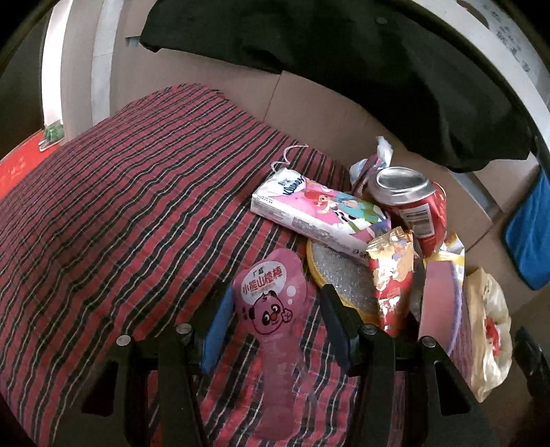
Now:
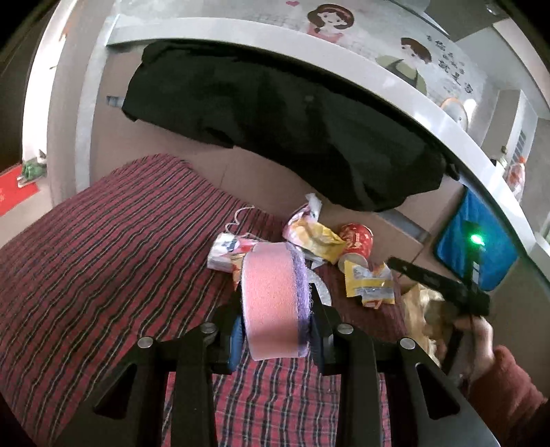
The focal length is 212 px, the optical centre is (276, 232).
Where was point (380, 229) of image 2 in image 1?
[454, 190]
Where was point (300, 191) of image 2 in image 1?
[367, 130]
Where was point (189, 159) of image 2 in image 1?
[224, 88]
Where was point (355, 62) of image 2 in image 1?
out of view
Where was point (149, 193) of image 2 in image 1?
[169, 124]
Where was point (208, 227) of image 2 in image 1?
[247, 164]
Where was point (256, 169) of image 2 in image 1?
[312, 99]
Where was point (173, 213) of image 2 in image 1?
[199, 146]
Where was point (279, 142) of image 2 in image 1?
[345, 65]
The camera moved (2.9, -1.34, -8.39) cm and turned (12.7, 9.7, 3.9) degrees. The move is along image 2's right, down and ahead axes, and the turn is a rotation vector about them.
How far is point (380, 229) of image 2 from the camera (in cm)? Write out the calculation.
Same point in image 1: (454, 190)
Lens distortion: too large to triangulate
Estimated depth ≈ 38.0 cm
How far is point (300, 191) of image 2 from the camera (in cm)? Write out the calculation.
Same point in image 1: (367, 130)
Lens distortion: too large to triangulate
Estimated depth ≈ 38.1 cm
